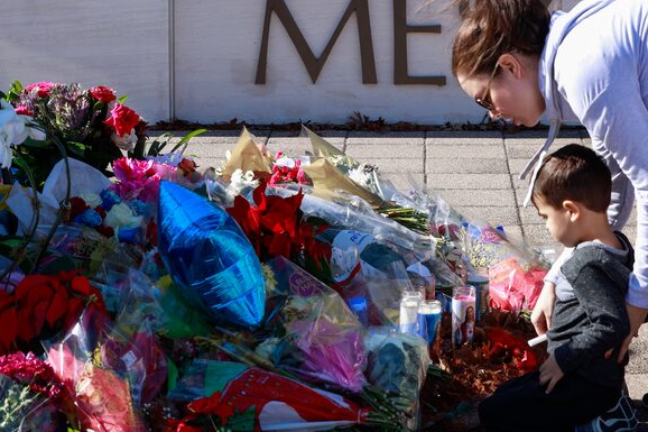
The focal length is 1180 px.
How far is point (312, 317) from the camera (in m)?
3.299
